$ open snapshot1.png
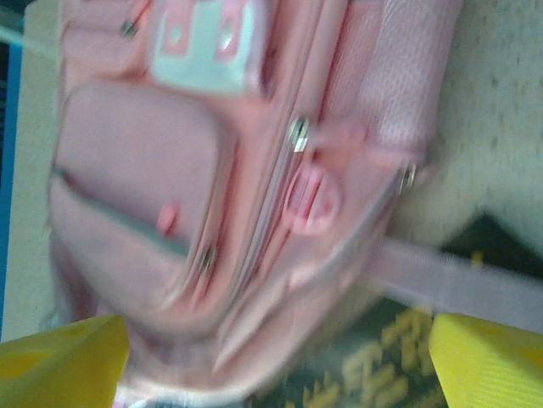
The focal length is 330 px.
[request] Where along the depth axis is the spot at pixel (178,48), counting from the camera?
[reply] 21.9 cm
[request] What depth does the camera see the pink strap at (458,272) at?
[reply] 16.1 cm
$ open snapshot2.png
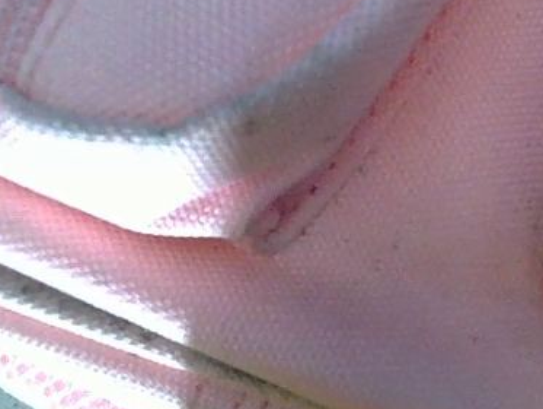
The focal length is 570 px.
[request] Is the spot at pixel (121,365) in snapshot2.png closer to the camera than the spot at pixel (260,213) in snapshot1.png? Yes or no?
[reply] yes
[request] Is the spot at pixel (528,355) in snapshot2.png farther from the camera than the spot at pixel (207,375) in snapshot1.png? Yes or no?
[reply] no
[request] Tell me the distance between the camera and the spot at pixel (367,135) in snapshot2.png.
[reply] 7.7 cm
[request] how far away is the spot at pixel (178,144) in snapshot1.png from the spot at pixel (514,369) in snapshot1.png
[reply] 19.6 cm
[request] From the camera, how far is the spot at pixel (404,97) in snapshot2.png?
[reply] 7.6 cm
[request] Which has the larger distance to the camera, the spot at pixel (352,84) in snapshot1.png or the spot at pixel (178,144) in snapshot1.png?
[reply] the spot at pixel (178,144) in snapshot1.png
